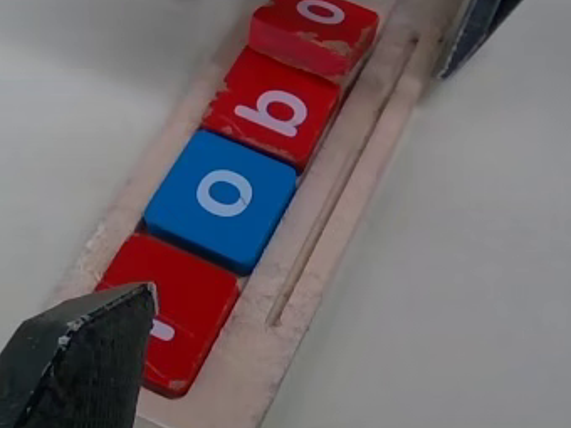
**camera to the blue block distance pls
In centimetres, please.**
around 16.7 cm

**For a 2 cm opening, is the blue block narrow enough? Write 1 for yes and 0 for no.**
0

